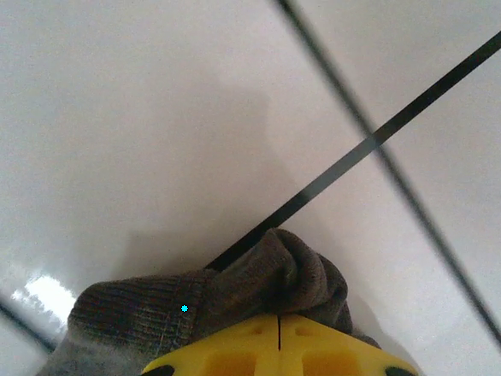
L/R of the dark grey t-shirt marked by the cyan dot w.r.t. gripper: left
